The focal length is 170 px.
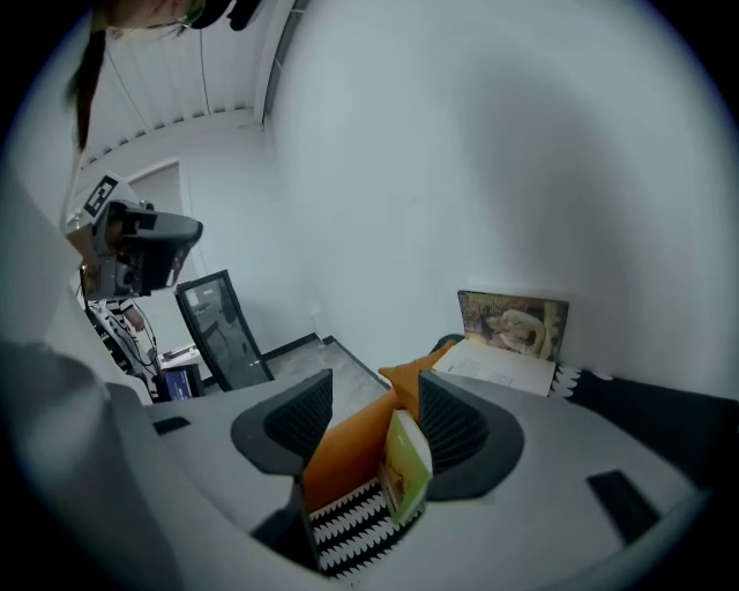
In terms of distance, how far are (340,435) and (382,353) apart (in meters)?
0.56

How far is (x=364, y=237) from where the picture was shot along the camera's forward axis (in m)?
0.66

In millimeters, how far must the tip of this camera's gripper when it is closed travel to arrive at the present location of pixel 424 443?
268

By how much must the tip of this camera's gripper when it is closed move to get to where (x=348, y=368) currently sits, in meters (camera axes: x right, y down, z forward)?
(-0.185, 0.621, 1.339)

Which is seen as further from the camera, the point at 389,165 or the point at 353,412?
the point at 353,412

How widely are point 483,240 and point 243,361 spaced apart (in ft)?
5.53

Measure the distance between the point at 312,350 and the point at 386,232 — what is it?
67.10 inches

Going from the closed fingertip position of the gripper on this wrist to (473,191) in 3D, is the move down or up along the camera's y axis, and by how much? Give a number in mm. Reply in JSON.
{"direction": "up", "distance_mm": 254}

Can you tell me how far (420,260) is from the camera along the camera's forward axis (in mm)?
477

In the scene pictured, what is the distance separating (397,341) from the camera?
72.5cm

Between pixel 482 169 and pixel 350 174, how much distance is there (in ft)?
1.62

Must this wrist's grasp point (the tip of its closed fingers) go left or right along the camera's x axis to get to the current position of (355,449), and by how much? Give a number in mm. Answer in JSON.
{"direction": "left", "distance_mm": 28}

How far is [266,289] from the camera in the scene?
1.75 m

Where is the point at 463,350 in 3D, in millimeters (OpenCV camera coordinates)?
(205, 128, 345)

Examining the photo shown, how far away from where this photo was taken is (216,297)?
99.8 centimetres

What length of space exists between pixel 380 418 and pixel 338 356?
135.3cm

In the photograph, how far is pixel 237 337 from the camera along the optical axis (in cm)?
113.0

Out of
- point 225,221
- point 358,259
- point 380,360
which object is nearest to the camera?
point 358,259

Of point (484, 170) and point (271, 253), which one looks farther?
point (271, 253)

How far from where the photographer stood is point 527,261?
0.806ft

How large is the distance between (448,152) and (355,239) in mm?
490

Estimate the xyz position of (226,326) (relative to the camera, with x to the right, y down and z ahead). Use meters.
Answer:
(-1.066, 0.255, 1.073)

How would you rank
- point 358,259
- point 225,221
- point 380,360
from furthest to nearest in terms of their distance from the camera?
1. point 225,221
2. point 380,360
3. point 358,259

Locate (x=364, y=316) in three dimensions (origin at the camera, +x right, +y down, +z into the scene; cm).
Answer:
(-3.1, 13.1, 90.6)

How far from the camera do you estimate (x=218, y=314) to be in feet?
3.37

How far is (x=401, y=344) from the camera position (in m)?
0.71

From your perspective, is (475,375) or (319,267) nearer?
(475,375)
